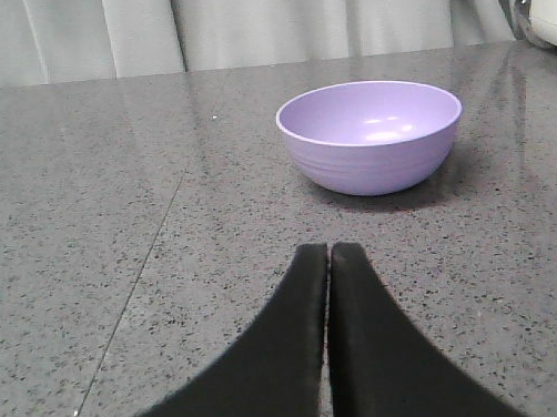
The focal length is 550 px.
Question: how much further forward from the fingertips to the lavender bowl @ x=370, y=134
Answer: 32 centimetres.

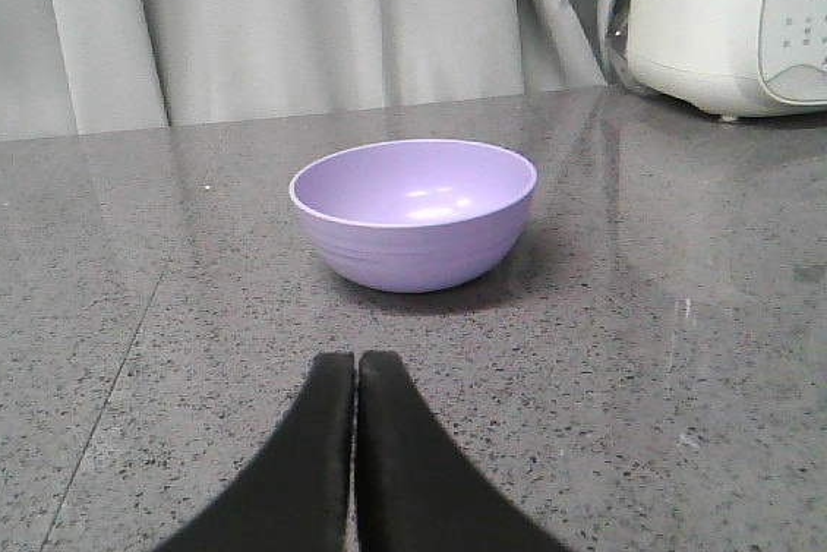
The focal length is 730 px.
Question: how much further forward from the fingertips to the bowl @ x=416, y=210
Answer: 32 centimetres.

